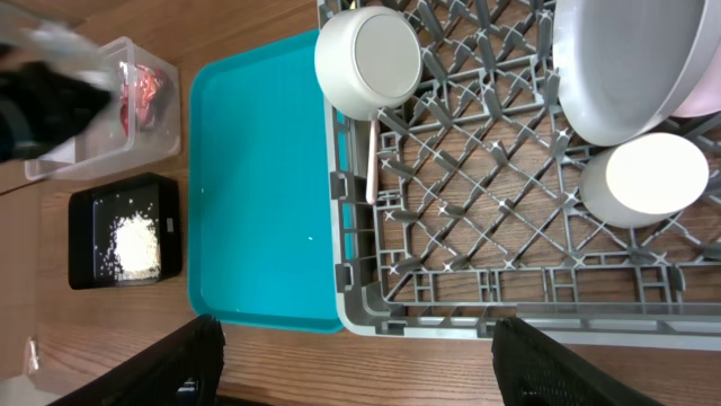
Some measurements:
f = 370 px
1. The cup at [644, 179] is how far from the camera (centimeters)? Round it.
About 25 centimeters
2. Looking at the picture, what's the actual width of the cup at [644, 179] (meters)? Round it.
About 0.06 meters
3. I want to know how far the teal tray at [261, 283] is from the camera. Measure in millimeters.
About 536 millimeters
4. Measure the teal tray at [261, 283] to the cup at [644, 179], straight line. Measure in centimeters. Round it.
About 46 centimeters
